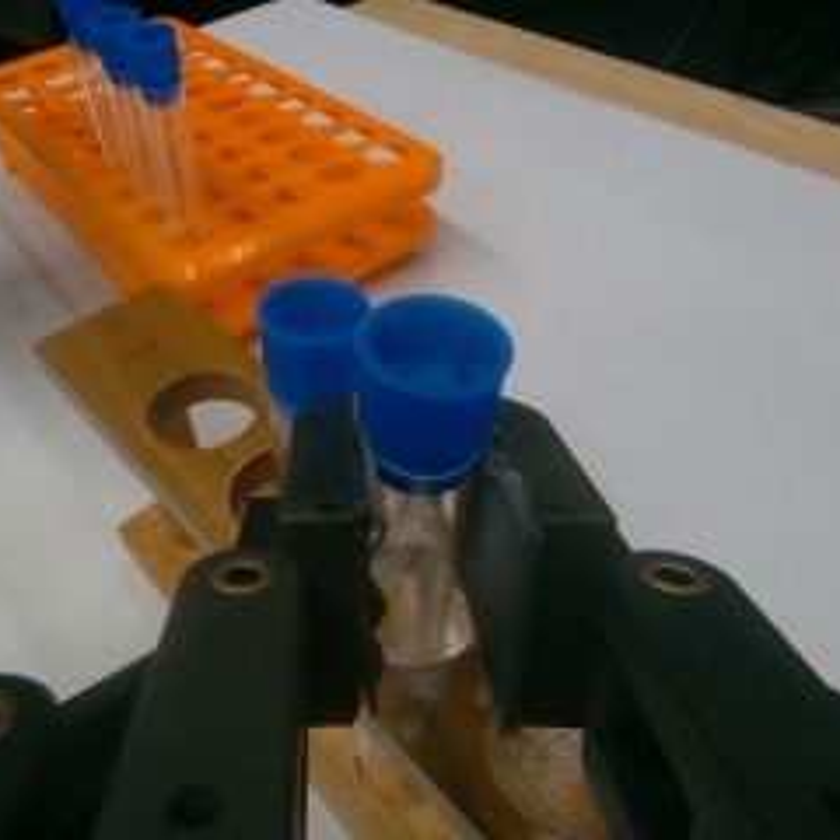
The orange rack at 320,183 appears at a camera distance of 29.1 cm.
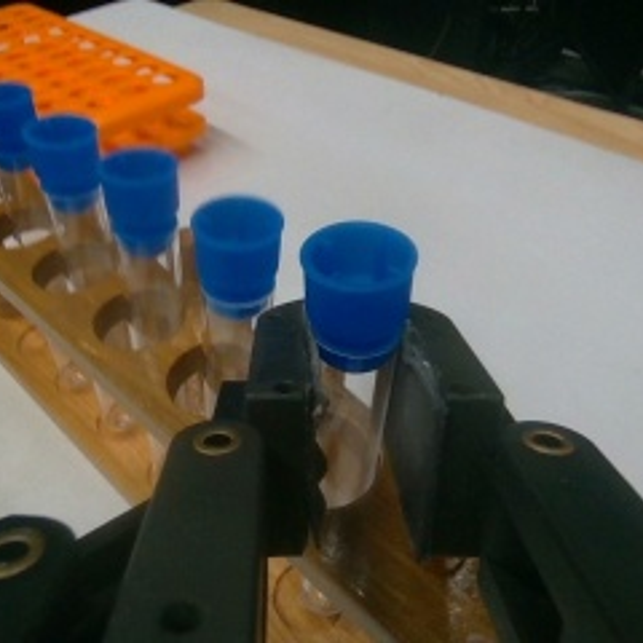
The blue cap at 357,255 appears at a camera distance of 7.5 cm.
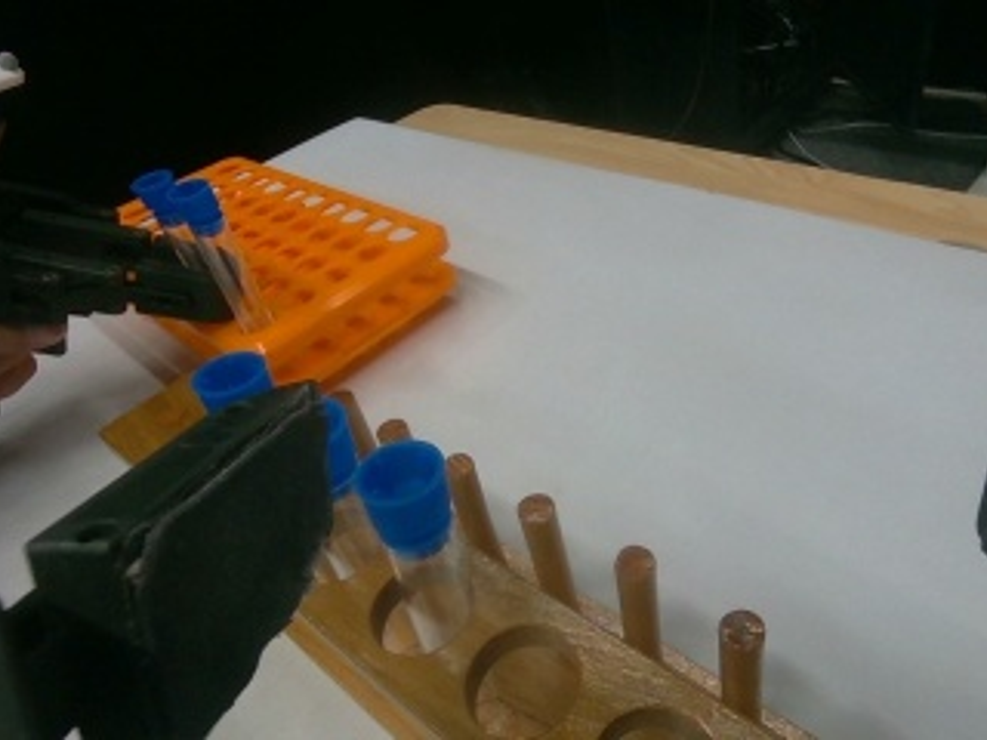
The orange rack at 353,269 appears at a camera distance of 33.8 cm.
